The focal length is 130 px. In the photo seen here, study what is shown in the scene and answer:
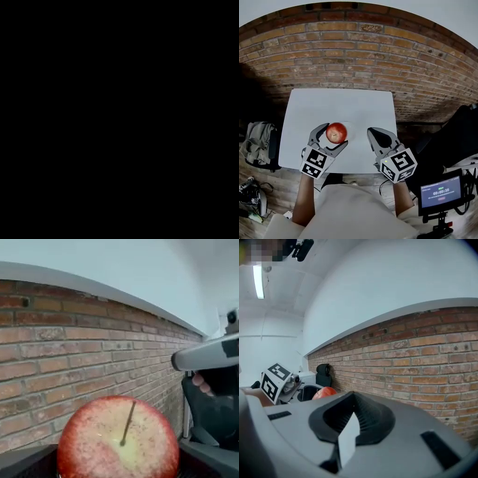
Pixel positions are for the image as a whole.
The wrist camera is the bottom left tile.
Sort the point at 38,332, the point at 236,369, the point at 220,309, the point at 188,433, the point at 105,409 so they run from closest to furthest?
1. the point at 105,409
2. the point at 236,369
3. the point at 38,332
4. the point at 188,433
5. the point at 220,309

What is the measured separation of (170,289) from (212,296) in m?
2.41

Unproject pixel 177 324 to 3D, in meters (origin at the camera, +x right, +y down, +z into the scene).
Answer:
(0.583, -0.362, 1.324)

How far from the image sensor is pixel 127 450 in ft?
0.17

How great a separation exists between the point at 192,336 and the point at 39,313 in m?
2.09

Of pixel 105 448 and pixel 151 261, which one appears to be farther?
pixel 151 261

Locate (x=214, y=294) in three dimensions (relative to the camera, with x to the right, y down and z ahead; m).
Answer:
(2.033, -1.443, 2.547)

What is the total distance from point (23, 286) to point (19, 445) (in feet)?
1.80

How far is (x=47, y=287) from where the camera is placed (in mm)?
461

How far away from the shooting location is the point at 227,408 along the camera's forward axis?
33.25 inches

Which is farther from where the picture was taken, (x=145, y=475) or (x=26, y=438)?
(x=26, y=438)

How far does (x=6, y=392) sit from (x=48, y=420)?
6.87 inches

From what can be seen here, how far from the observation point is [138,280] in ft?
2.21

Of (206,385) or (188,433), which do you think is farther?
(188,433)

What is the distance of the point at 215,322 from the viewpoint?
2.67m

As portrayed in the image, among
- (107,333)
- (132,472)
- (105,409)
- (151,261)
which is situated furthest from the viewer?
(151,261)

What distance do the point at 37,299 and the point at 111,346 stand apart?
0.39 metres

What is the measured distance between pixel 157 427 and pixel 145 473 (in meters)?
0.02

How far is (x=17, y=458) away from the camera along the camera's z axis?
43 millimetres

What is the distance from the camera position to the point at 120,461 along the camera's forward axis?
48 millimetres

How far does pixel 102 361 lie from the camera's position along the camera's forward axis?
2.073 ft

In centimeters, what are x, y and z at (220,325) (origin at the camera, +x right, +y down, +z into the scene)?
(237.5, -85.2, 281.2)

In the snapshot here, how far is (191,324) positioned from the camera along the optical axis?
55.11 inches
